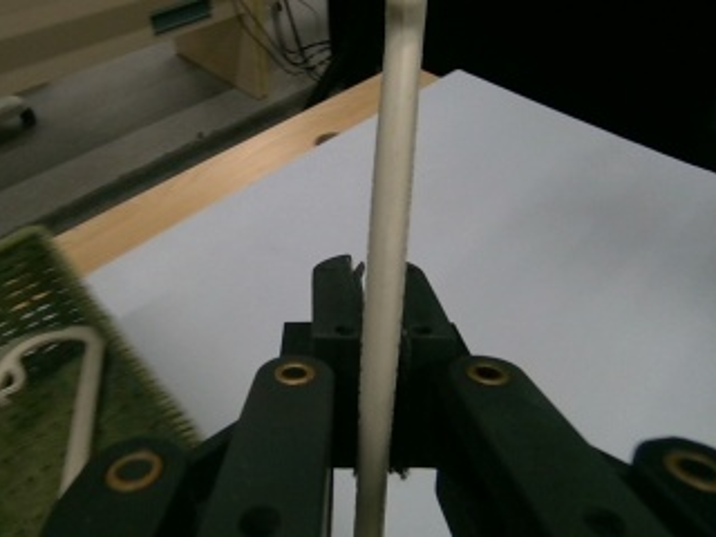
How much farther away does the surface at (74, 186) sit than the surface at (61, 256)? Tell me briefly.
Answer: Something like 111.5 cm.
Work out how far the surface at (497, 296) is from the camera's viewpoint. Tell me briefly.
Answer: Looks like 45.1 cm.
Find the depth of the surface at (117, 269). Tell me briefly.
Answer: Depth: 44.3 cm.
